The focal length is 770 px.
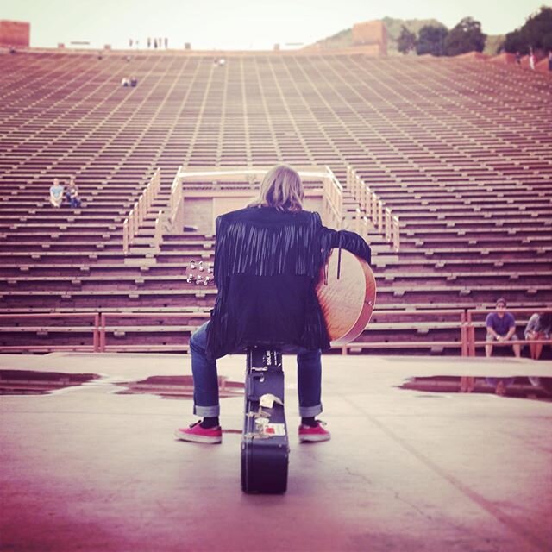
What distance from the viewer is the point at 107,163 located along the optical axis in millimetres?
20828

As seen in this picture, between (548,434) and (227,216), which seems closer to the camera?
(227,216)

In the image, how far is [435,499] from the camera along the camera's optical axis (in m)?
2.60

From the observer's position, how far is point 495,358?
9.30 metres

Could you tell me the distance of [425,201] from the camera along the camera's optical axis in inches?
669

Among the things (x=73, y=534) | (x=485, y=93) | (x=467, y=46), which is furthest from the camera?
(x=467, y=46)

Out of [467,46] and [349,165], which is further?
[467,46]

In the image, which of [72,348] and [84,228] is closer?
[72,348]

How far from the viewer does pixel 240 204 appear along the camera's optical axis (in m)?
20.5

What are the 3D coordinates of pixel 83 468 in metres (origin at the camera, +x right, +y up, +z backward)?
(-0.76, -0.76, -3.05)

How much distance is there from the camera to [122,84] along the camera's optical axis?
110ft

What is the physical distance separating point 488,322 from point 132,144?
15.4 m

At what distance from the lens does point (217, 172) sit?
768 inches

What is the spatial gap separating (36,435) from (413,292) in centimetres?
965

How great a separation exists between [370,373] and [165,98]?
25738 mm

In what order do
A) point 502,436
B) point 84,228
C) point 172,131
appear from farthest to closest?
1. point 172,131
2. point 84,228
3. point 502,436

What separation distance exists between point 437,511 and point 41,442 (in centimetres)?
195

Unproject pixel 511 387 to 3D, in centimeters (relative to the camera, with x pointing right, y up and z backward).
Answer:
(185, -88, -606)

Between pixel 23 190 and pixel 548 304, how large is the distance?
12004 millimetres

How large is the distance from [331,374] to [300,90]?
89.6ft

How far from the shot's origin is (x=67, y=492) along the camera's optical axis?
8.76 ft

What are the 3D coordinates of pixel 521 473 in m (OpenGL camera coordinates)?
(0.96, -0.77, -3.01)

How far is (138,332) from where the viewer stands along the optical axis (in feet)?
38.9
